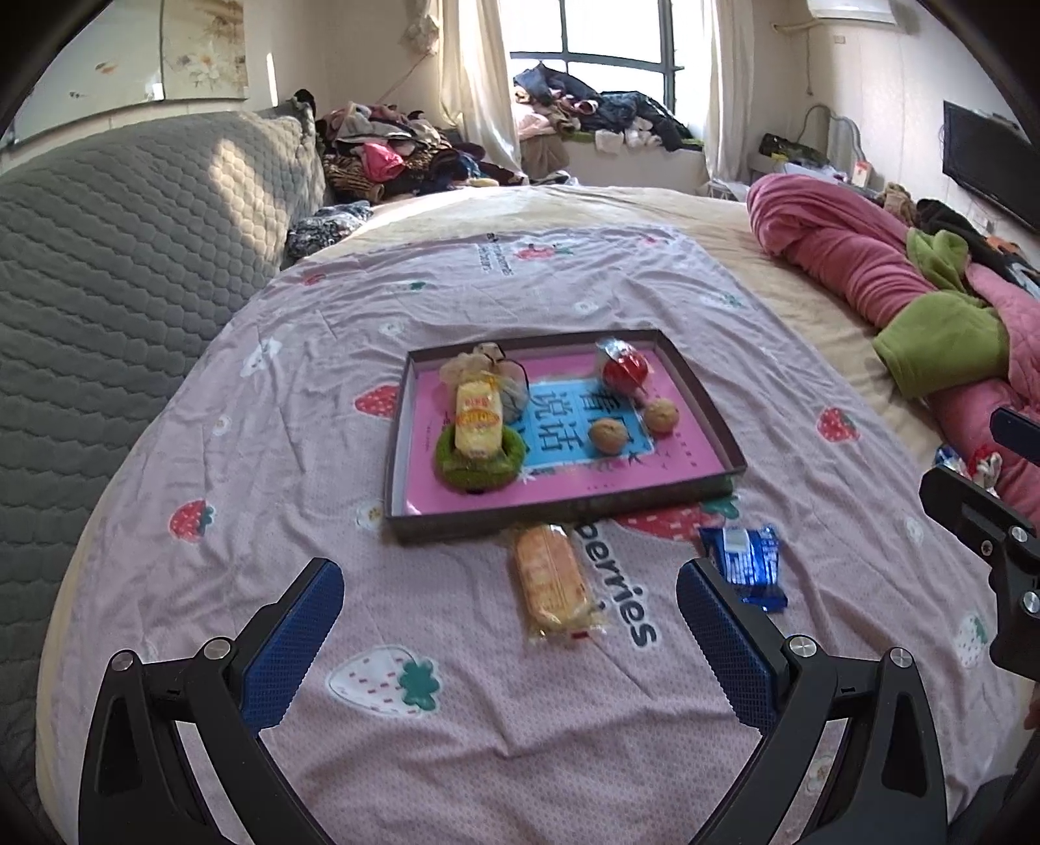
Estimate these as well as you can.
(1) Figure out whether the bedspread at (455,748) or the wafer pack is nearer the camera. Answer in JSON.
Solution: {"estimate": "bedspread"}
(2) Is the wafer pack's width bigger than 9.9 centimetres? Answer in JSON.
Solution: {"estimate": false}
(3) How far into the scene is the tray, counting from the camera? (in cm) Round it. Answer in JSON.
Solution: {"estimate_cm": 36}
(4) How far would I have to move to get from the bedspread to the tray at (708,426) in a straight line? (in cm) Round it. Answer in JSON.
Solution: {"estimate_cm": 35}
